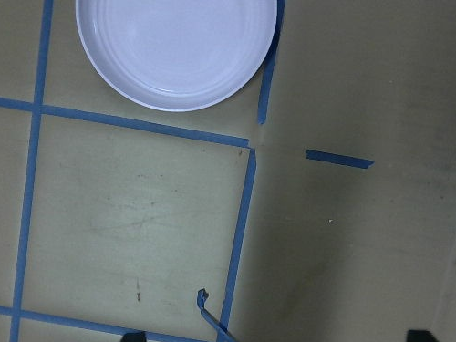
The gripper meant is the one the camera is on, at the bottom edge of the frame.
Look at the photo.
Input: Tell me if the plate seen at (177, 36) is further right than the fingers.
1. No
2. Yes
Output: 1
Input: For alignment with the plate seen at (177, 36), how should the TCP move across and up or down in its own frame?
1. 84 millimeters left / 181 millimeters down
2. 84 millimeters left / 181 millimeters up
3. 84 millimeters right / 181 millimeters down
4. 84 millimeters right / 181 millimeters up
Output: 2
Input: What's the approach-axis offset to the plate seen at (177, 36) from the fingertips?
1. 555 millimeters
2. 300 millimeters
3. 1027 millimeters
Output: 2
